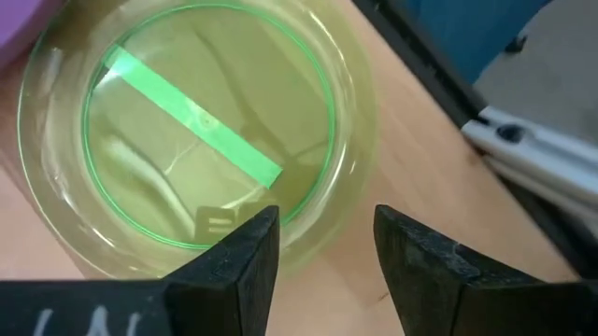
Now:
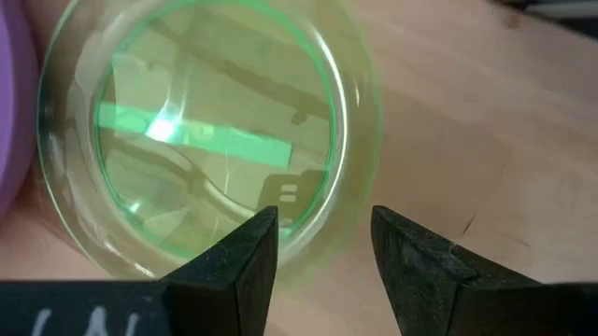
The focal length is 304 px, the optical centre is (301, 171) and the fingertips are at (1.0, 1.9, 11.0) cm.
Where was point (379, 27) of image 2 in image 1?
[388, 116]
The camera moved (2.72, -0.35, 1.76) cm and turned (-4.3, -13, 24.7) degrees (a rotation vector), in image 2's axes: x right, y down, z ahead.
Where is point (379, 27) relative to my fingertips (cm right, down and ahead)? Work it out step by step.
Same point in image 1: (388, 116)
Lens distortion: small
Corrected for the turn = (388, 116) rotated by (4.3, 13, -24.7) degrees = (429, 36)
Parallax in x = 429 - 379 = 50 px
Pixels from centre = 429 - 301 = 128 px
Depth = (focal length · move right - pixels from centre · move ahead) / parallax = (304 · 2.72 - 128 · 1.76) / 50 = (826.88 - 225.28) / 50 = 601.6 / 50 = 12.0 cm
Right of the camera = (x - centre x) · depth / focal length = (379 - 301) · 12.0 / 304 = 3.1 cm
Down from the camera = (y - centre y) · depth / focal length = (27 - 171) · 12.0 / 304 = -5.7 cm
Offset = (right, down, depth) - fingertips = (3.1, -5.7, 12.0) - (1.0, 1.9, 11.0) = (2.1, -7.6, 1.0) cm
Between the fingers? no
